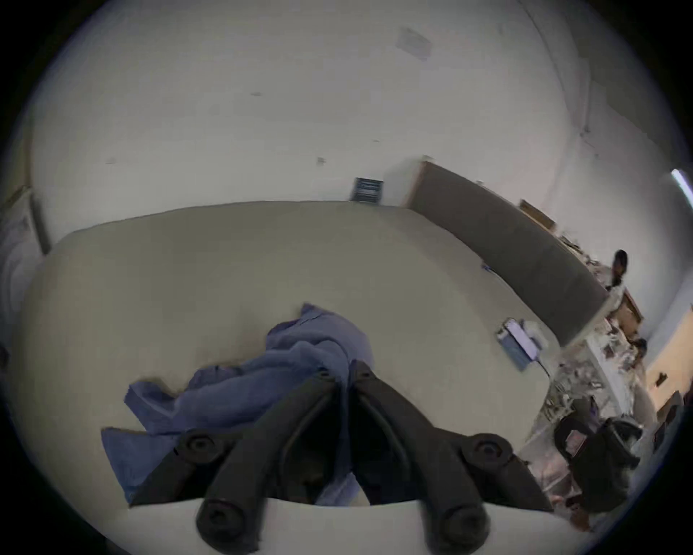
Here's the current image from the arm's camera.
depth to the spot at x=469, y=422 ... 28.6 cm.
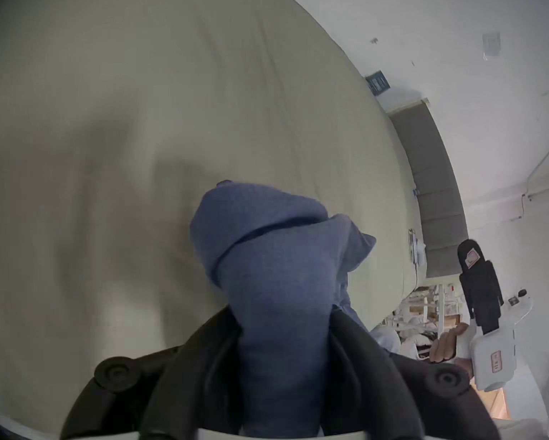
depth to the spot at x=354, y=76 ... 69.9 cm.
